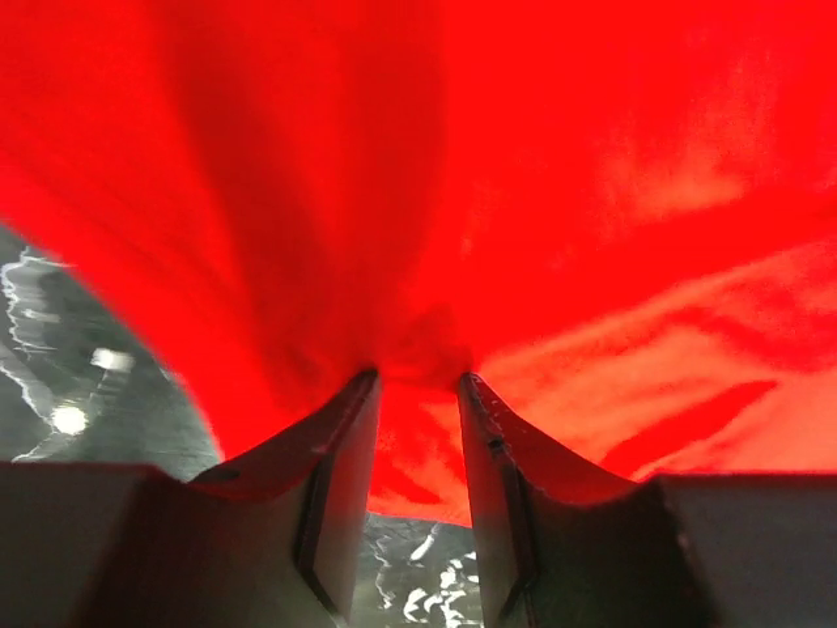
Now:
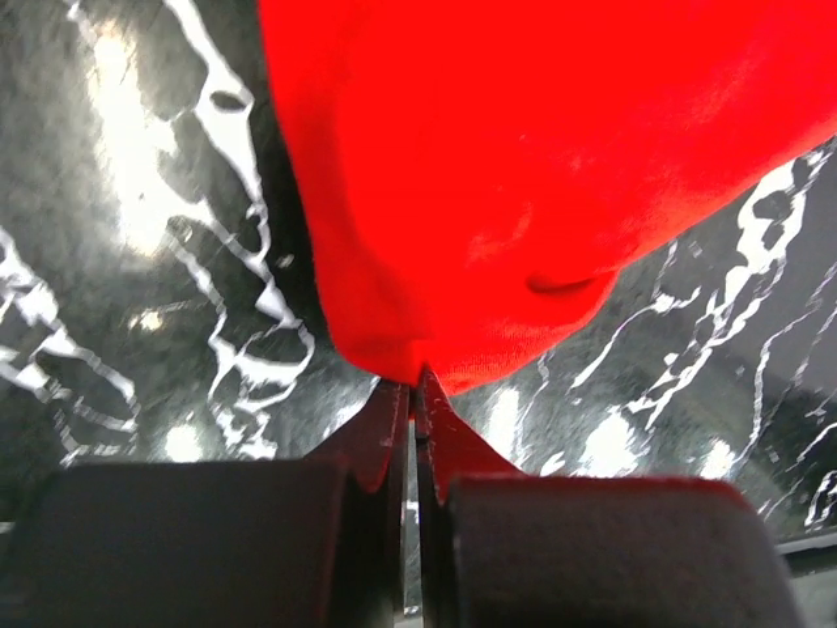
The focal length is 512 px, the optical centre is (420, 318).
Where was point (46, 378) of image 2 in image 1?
out of view
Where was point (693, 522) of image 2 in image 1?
on the gripper
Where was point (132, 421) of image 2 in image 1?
out of view
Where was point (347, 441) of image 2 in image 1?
on the gripper
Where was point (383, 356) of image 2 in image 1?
moved
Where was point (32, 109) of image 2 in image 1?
out of view
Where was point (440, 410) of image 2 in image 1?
on the gripper
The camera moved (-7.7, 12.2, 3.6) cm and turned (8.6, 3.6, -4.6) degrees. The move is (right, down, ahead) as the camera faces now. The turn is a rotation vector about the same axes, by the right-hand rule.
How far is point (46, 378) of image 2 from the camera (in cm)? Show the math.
In image 1: out of view, so can't triangulate
Estimated depth ~ 12.5 cm
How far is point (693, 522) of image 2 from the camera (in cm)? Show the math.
In image 1: it moves with the camera, so can't triangulate
Estimated depth ~ 3.2 cm
